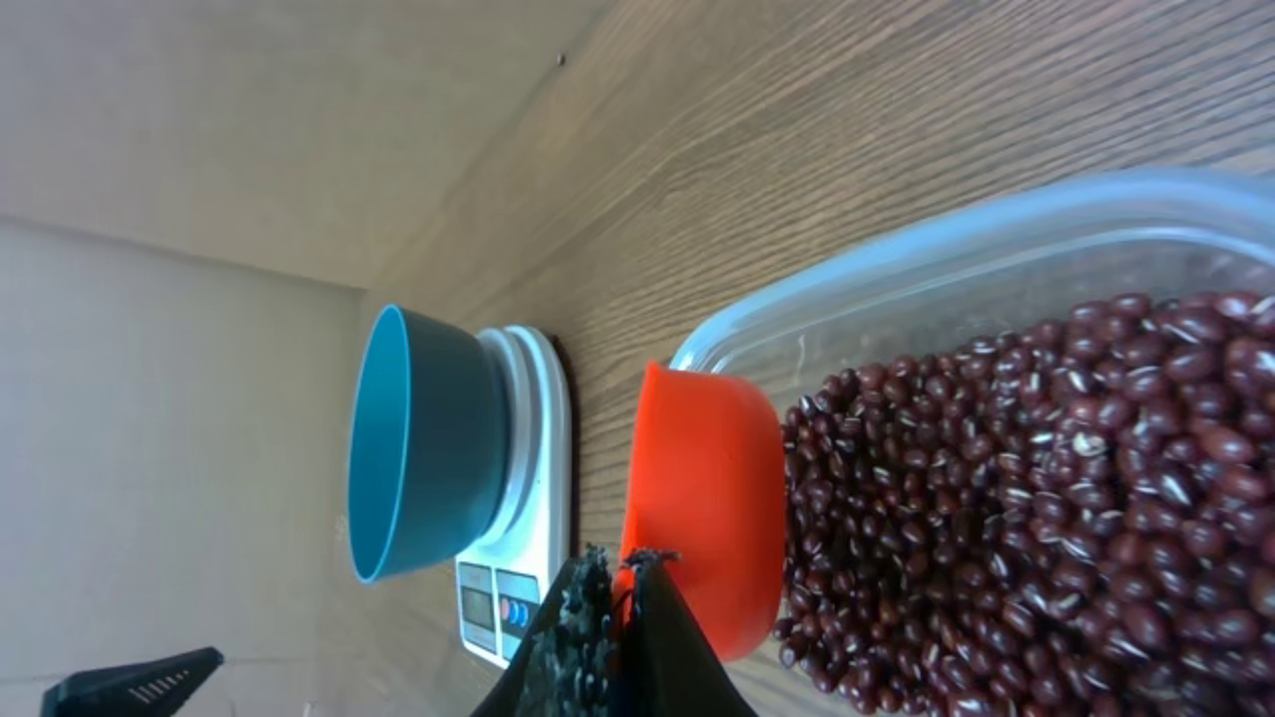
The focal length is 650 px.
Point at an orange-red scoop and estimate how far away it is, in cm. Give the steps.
Location: (706, 471)
Edge pixels: (628, 505), (784, 523)
Span in the image = sqrt((784 - 628)**2 + (523 - 505)**2) = 157 px
True span ~ 3.1 cm
Depth = focal length * true span / span in the image = 650 * 3.1 / 157 = 12.8 cm
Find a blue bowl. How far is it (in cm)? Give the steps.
Location: (431, 417)
Edge pixels: (417, 569), (440, 323)
Span in the image = sqrt((440 - 417)**2 + (569 - 323)**2) = 247 px
True span ~ 13.8 cm
Depth = focal length * true span / span in the image = 650 * 13.8 / 247 = 36.3 cm
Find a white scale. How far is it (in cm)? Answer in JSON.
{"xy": [510, 560], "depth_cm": 39.5}
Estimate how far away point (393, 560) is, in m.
0.341
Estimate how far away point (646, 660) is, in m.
0.065
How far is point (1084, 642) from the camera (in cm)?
13.2
